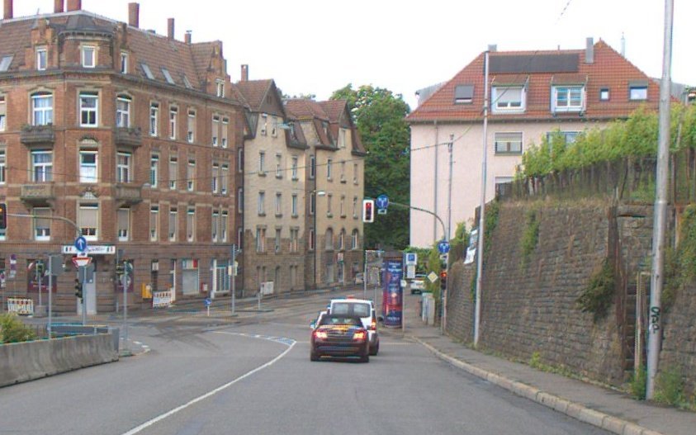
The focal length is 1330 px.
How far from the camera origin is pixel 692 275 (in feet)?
68.1

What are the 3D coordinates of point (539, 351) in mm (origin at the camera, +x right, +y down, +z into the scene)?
(4826, 3234, 33711)

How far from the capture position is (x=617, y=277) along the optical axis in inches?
1010

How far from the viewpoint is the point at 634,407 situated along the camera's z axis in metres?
19.8

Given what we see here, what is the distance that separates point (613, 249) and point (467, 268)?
33772mm

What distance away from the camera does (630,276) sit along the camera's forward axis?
23705 millimetres

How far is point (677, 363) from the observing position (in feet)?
65.9

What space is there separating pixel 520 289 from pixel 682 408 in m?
21.4

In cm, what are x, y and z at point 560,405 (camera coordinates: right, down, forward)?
(351, 298, 2212)

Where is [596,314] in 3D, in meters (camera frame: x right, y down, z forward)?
(5.04, 1.89, 27.27)

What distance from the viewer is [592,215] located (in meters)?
30.3

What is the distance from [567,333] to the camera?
3047cm

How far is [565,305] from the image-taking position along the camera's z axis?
1236 inches

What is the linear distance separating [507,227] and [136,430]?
33.4 metres

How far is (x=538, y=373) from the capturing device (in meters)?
28.9
